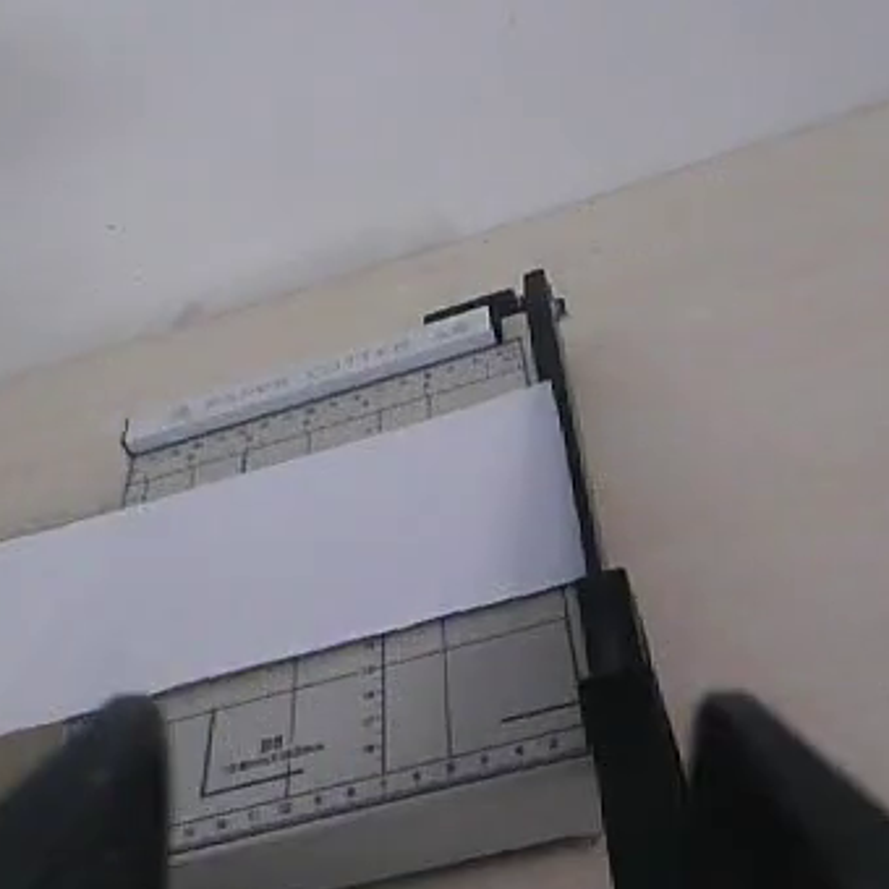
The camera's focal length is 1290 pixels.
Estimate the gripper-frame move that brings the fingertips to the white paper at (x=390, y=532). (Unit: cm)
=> Left: 1.1 cm, down: 11.3 cm, forward: 30.2 cm.
